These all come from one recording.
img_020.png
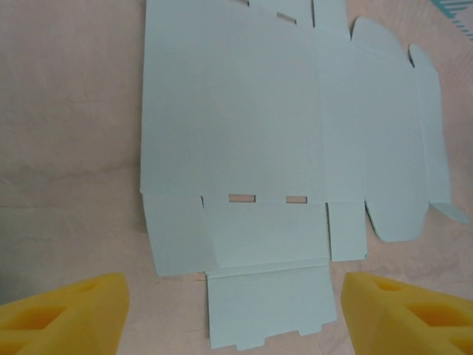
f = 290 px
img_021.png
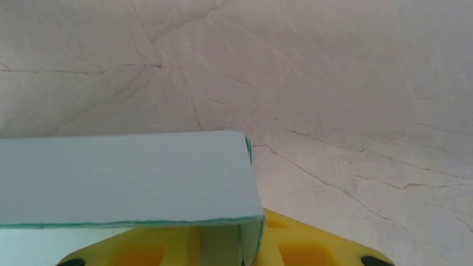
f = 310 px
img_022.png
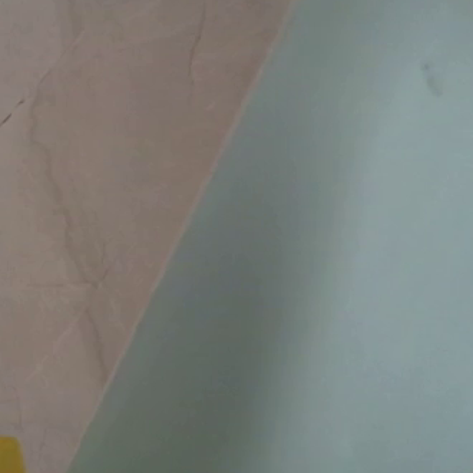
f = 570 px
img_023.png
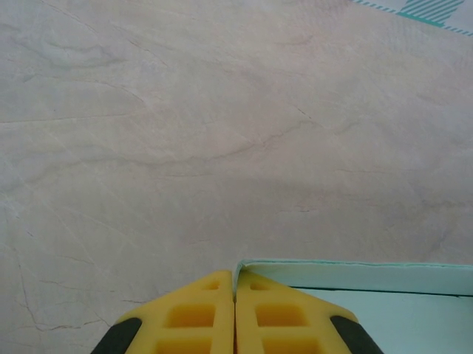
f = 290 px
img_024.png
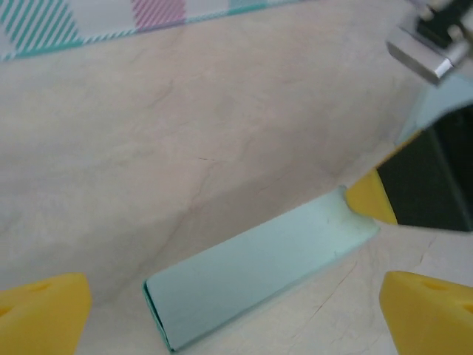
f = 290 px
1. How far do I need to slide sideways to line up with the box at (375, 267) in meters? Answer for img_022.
0.016 to the right
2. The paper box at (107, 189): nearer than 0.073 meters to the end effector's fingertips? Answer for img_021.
yes
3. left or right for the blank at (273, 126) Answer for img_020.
right
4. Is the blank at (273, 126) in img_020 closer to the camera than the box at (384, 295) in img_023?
no
